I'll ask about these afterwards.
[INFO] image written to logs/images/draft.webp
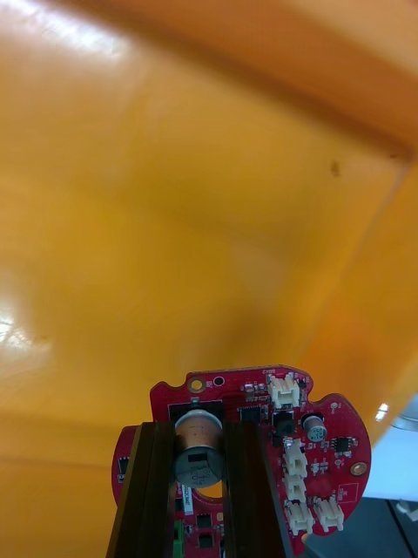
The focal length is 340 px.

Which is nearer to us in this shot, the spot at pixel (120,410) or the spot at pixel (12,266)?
It's the spot at pixel (12,266).

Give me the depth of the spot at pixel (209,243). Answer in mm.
The spot at pixel (209,243) sits about 184 millimeters away.

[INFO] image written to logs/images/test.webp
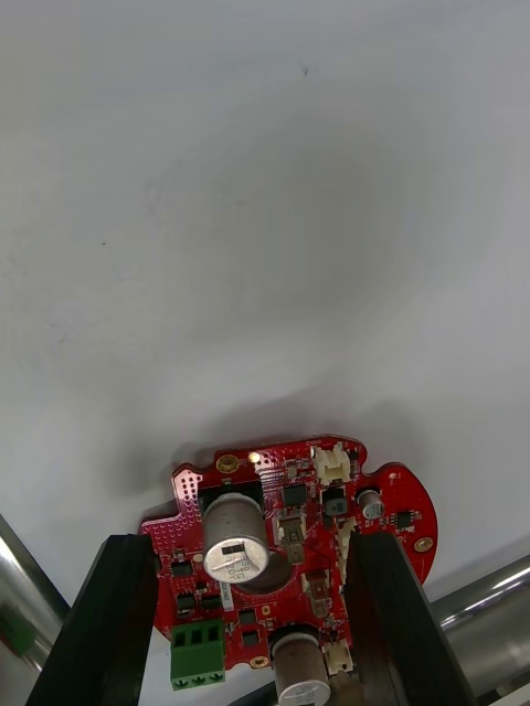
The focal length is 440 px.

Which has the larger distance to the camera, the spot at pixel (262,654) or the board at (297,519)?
The spot at pixel (262,654) is the farther one.

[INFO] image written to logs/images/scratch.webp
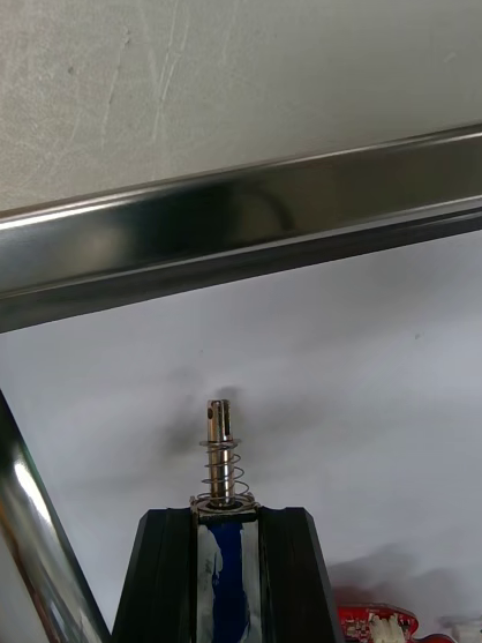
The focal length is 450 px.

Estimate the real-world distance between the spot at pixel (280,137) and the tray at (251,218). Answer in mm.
Close to 35 millimeters.

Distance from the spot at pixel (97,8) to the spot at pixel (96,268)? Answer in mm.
About 52 millimeters, straight-line.

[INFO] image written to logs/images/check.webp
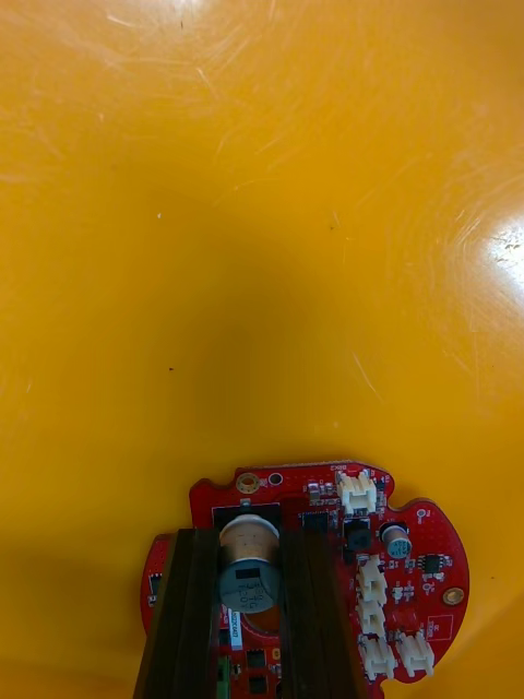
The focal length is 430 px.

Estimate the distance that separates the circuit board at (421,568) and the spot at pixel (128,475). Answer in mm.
85 millimeters or so.

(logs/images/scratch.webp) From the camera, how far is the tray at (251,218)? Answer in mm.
The depth is 69 millimeters.

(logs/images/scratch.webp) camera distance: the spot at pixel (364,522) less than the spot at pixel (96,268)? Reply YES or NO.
NO

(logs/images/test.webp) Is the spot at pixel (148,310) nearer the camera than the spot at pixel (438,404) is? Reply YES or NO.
YES

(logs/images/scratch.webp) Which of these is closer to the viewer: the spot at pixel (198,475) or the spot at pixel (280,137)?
That would be the spot at pixel (280,137).

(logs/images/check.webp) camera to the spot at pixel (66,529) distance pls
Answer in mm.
105 millimeters or so.

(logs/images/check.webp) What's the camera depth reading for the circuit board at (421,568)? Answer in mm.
About 119 millimeters from the camera.

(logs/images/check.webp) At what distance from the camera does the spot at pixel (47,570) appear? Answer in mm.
Roughly 110 millimeters.

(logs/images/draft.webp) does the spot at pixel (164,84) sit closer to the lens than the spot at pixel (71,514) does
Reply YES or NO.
YES

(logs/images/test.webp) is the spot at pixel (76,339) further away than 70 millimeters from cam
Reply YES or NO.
YES

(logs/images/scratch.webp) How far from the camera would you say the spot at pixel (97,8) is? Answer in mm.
Looks like 81 millimeters.

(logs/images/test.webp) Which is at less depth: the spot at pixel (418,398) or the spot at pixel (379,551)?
That would be the spot at pixel (379,551).

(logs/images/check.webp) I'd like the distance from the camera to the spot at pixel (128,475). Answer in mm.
It's about 102 millimeters away.

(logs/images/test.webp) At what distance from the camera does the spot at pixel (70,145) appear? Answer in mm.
Maybe 82 millimeters.

